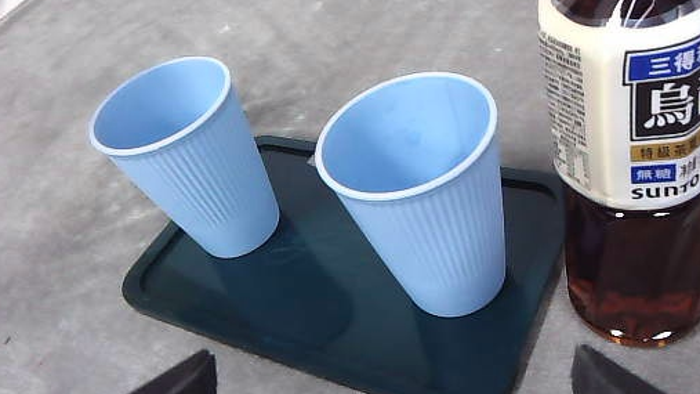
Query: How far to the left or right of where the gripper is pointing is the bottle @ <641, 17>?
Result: That's 6.9 centimetres to the right.
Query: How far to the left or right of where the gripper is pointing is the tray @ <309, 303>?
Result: That's 4.9 centimetres to the left.
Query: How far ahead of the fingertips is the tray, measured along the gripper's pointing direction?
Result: Something like 21.3 centimetres.
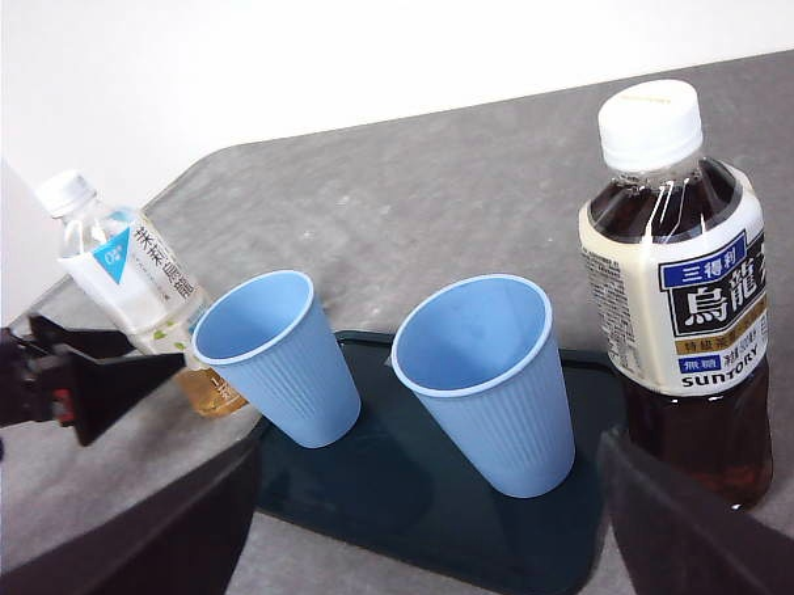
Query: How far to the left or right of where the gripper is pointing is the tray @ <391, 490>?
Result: That's 2.4 centimetres to the left.
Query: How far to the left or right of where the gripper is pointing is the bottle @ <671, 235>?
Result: That's 7.7 centimetres to the right.
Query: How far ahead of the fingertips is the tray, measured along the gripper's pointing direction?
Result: Something like 19.7 centimetres.
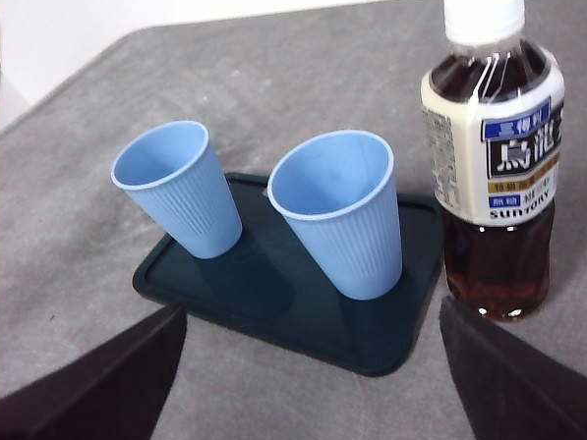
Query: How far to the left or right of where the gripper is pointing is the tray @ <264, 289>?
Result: That's 4.0 centimetres to the left.
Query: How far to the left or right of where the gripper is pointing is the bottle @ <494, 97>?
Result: That's 7.4 centimetres to the right.
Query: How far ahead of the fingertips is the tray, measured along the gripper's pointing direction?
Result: Something like 21.0 centimetres.
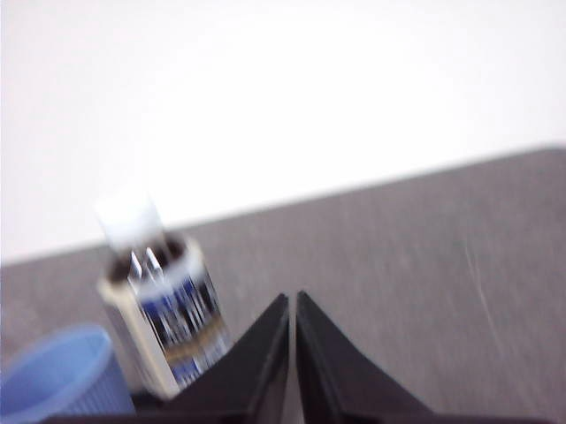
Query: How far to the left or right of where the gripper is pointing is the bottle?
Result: That's 7.6 centimetres to the left.
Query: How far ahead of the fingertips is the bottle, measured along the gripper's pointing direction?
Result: Something like 9.0 centimetres.
